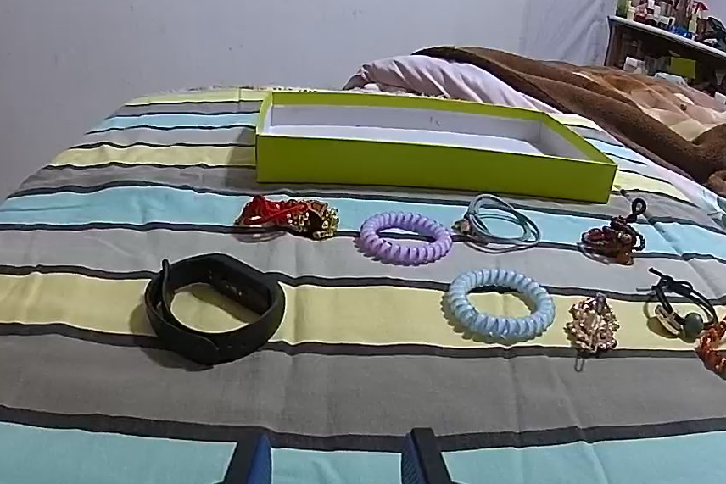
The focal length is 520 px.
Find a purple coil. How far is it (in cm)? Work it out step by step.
Position in the image: (381, 249)
Endpoints: (360, 233), (451, 243)
Apparent span = sqrt((451 - 360)^2 + (243 - 233)^2) = 92 px
Actual span: about 5.2 cm
Depth = focal length * actual span / apparent span = 520 * 5.2 / 92 = 29.4 cm
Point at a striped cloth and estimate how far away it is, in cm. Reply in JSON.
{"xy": [18, 417], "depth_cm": 17.2}
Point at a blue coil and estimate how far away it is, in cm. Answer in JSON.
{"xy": [512, 329], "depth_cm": 22.8}
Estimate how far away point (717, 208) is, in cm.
50.9
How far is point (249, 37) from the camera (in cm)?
131.9
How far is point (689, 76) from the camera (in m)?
1.919
